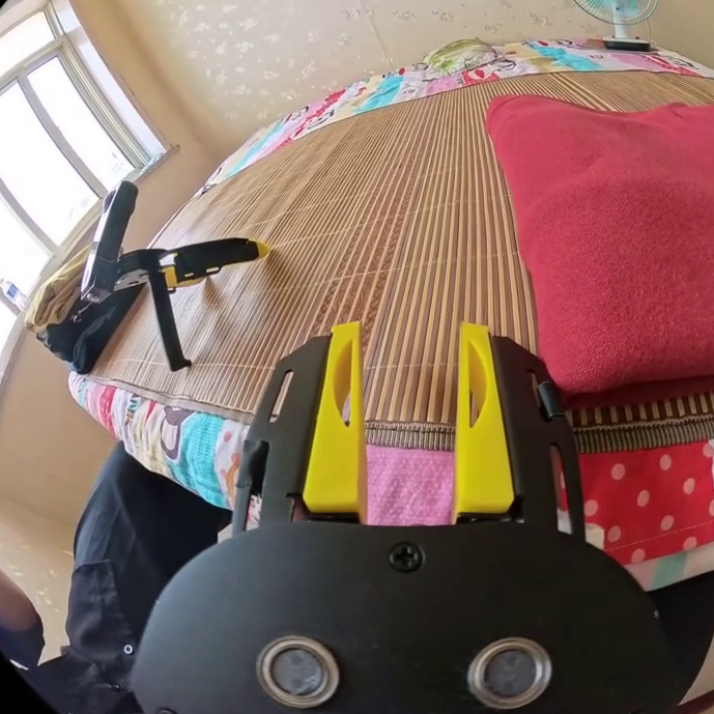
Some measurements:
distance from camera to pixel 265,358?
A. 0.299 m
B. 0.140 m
A.

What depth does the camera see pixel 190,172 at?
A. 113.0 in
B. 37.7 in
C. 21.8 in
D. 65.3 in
D.

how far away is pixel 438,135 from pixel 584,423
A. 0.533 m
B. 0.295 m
A.

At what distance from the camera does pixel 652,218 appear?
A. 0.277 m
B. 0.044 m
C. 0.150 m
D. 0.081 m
D.

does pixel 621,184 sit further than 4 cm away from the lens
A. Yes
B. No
A.

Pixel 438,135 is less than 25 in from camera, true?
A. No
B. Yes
B.

